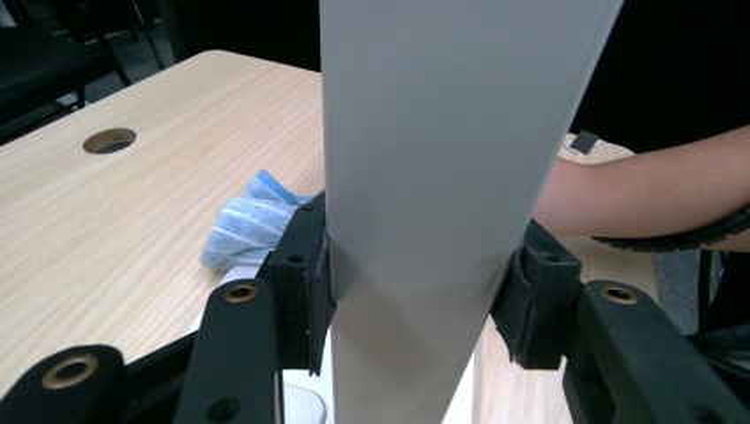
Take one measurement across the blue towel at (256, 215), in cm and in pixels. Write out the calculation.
Physical span ~ 7.7 cm
Opposite edges: (218, 269), (280, 184)
Span in the image = sqrt((280 - 218)**2 + (269 - 184)**2) = 105 px
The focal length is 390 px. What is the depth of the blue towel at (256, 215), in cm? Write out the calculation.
Distance from the camera = focal length * physical span / span in the image = 390 * 7.7 / 105 = 28.6 cm
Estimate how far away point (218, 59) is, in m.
0.555
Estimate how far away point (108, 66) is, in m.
1.072
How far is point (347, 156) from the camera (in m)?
0.072
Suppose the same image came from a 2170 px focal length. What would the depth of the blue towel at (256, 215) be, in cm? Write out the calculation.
Distance from the camera = focal length * physical span / span in the image = 2170 * 7.7 / 105 = 159.1 cm
